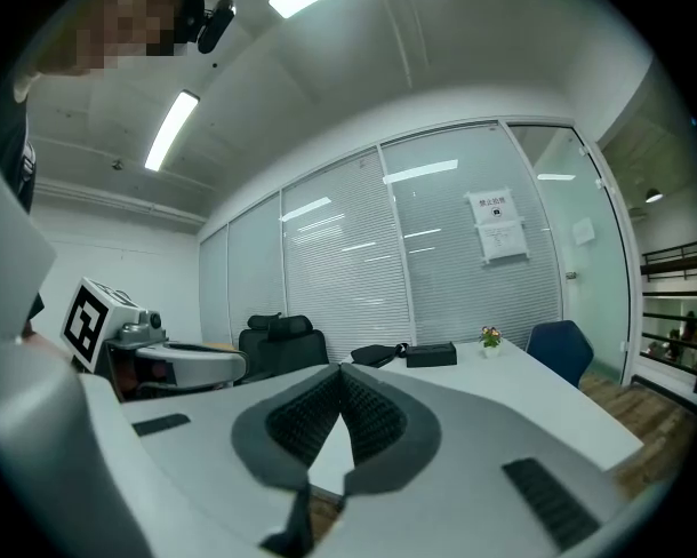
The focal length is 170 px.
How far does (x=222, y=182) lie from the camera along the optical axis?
2299mm

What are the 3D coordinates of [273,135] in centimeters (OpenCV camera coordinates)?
(-99.3, -195.1, 182.1)

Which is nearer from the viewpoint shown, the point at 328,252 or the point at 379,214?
the point at 379,214

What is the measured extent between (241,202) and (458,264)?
8.142 ft

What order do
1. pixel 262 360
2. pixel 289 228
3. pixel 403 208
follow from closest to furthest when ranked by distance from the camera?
pixel 262 360
pixel 403 208
pixel 289 228

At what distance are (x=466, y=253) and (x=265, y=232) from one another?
180.2 cm

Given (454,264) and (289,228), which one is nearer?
(454,264)

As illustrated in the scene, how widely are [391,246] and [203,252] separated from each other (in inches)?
117.42

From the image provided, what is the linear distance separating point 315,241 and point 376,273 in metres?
0.588

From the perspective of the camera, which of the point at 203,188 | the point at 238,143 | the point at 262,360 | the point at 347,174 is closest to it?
the point at 262,360

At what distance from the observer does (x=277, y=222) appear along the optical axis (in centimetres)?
162.3

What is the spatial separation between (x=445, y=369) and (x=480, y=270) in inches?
25.92

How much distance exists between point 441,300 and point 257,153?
2.799m

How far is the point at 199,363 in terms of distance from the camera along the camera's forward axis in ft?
0.361

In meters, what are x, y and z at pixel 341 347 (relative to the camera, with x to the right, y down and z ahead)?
(-0.055, 0.521, 1.264)

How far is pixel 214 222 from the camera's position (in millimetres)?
2254

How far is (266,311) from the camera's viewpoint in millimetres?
1594

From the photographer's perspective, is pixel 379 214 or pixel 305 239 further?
pixel 305 239

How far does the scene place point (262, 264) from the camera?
5.471 ft

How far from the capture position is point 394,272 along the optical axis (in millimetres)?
1146

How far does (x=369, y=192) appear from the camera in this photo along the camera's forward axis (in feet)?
4.109

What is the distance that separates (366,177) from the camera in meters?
1.271

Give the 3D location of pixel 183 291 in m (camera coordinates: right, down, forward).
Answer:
(-2.711, 0.190, 2.157)
